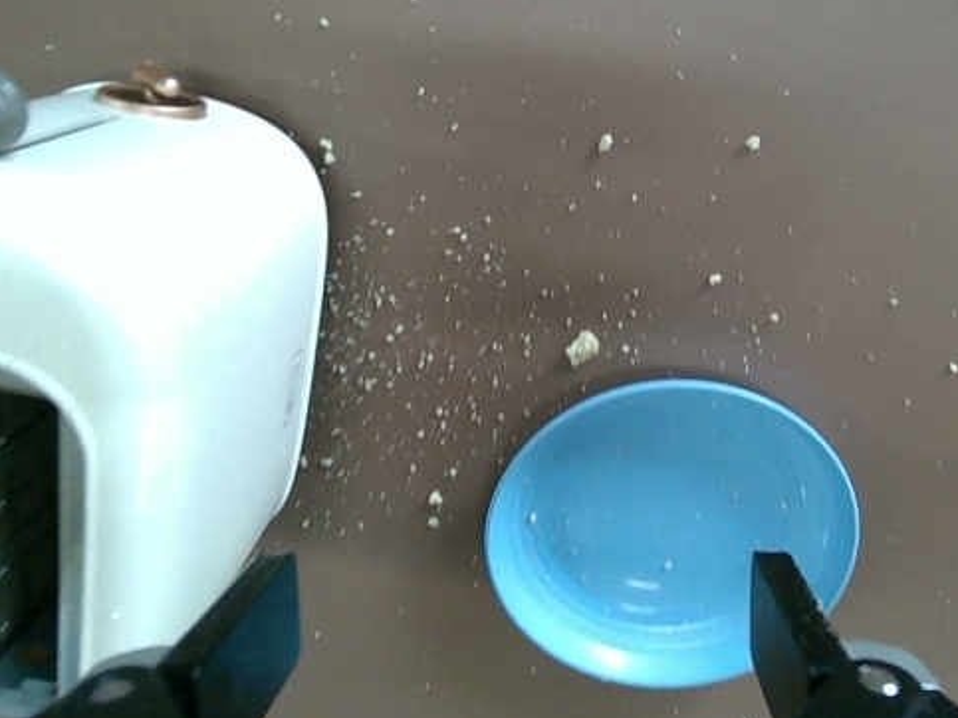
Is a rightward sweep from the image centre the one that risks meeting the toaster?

no

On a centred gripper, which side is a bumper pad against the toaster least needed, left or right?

right

